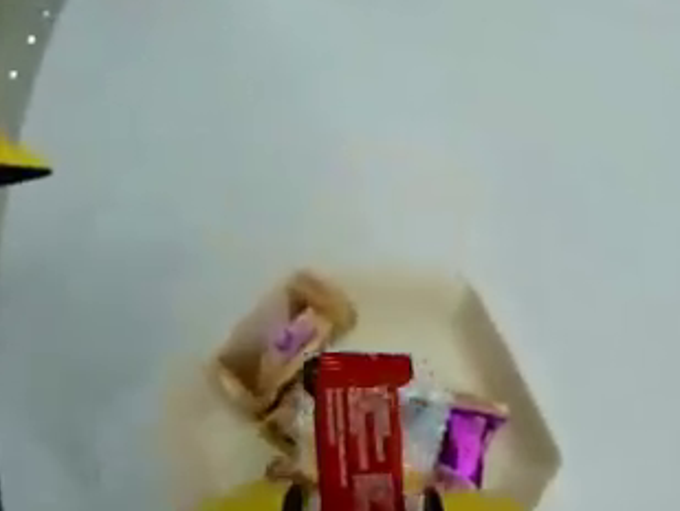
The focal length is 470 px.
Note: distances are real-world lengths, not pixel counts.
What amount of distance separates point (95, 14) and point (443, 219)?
24.37 inches

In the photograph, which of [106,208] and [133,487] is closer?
[133,487]

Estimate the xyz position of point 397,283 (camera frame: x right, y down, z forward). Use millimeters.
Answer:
(34, 16, 279)

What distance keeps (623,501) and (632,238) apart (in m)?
0.198

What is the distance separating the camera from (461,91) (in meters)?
0.405

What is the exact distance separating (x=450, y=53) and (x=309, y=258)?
0.271m

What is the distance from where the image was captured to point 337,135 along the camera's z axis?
383mm

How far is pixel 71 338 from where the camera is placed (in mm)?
306

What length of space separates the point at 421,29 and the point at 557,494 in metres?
0.455

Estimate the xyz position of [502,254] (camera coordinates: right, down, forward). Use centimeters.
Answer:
(11.4, -0.2, 31.5)

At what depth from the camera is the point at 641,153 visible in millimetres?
358

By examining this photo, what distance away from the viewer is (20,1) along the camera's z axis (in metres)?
2.761

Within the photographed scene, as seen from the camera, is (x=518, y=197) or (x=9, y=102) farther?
(x=9, y=102)

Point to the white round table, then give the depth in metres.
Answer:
(441, 62), 0.428 metres

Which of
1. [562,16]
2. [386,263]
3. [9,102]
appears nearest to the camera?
[386,263]

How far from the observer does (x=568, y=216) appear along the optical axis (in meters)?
0.327

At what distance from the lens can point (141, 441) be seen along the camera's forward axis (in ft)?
0.871

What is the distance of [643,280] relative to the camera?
29.5cm
